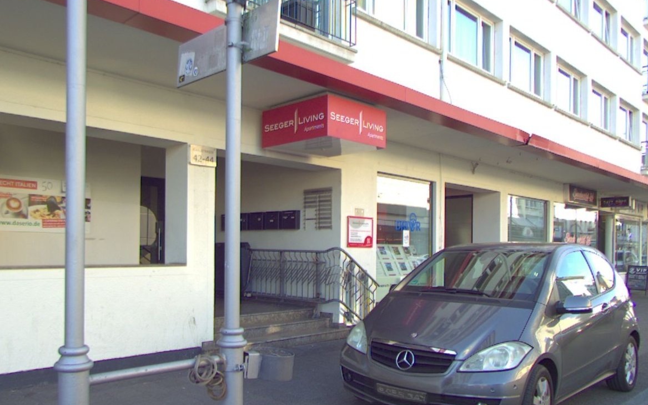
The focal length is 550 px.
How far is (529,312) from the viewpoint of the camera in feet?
15.2

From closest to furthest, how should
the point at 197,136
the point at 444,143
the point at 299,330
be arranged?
the point at 197,136 < the point at 299,330 < the point at 444,143

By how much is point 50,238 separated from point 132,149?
6.18 feet

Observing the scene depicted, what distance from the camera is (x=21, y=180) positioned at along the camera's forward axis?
7.17 m

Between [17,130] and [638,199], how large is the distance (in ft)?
62.9

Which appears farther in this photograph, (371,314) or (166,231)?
(166,231)

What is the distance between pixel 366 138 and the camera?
746cm

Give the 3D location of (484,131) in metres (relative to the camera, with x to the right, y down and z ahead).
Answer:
(2.67, -1.13, 9.84)

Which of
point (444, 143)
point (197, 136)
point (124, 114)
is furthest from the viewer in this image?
point (444, 143)

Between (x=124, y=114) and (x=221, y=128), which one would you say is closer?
(x=124, y=114)

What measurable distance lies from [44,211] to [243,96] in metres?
5.76

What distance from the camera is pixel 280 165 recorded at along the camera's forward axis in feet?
33.3

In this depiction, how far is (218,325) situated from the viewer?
765 centimetres

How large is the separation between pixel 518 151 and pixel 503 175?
173 centimetres

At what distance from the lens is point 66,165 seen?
7672mm

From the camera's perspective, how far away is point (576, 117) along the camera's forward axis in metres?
17.4

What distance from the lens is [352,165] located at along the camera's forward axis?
9.38 metres

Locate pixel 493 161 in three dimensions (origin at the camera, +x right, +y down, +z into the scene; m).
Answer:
(3.81, -0.88, 13.23)

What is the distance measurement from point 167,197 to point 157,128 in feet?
3.22

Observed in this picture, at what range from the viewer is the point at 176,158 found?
706 cm

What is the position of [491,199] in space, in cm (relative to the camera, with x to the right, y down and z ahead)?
(398, -4, 1392)

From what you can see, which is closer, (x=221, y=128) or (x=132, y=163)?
(x=221, y=128)

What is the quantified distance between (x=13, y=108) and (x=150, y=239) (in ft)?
12.2
